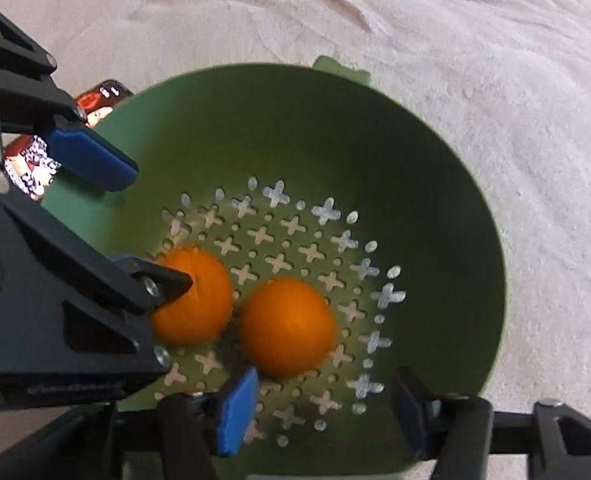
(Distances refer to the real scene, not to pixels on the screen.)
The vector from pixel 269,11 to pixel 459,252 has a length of 319 millimetres.
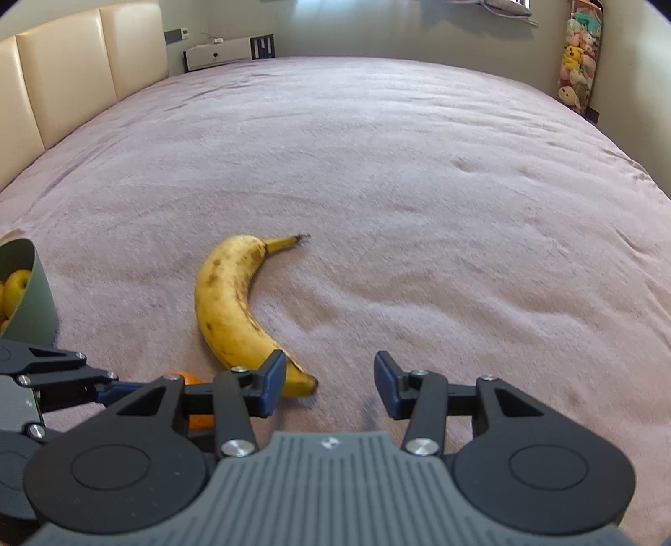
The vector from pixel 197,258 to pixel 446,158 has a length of 338 millimetres.
